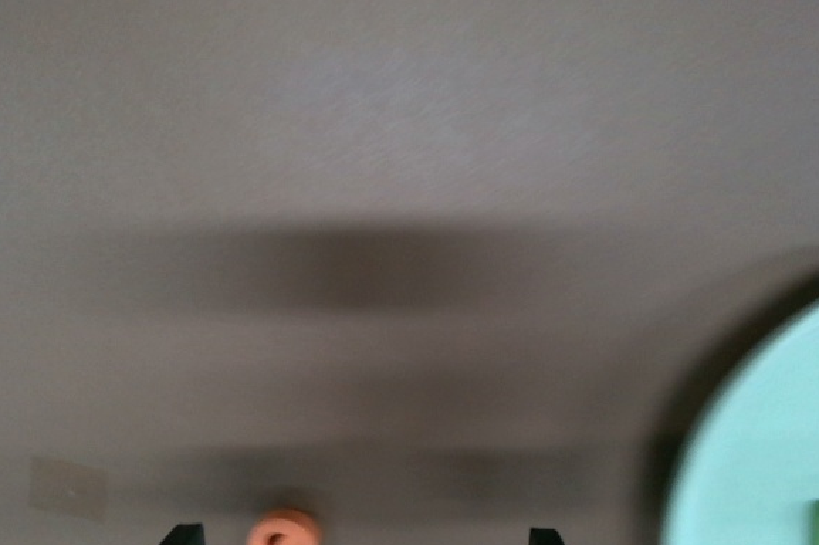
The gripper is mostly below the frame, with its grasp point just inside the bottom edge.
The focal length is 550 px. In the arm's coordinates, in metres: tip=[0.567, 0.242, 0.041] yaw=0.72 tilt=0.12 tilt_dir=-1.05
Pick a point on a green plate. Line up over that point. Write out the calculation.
Green plate: at (774, 481)
Where the gripper would land: (381, 468)
Offset right in the image: about 0.146 m
Offset up in the image: about -0.003 m
Image right, in the arm's axes = (cos(yaw), sin(yaw)) = (cos(0.72), sin(0.72)) = (0.752, 0.659)
Image up, in the arm's axes = (-sin(yaw), cos(yaw)) = (-0.659, 0.752)
Move = offset right * image right + offset up * image up = 0.146 * (0.752, 0.659) + (-0.003) * (-0.659, 0.752) = (0.112, 0.094) m
New position = tip + move = (0.567, 0.242) + (0.112, 0.094) = (0.679, 0.336) m
Distance to move = sqrt(0.112^2 + 0.094^2) = 0.146 m
Lined up before moving (within 0.02 m)? 0.146 >= 0.02, so no
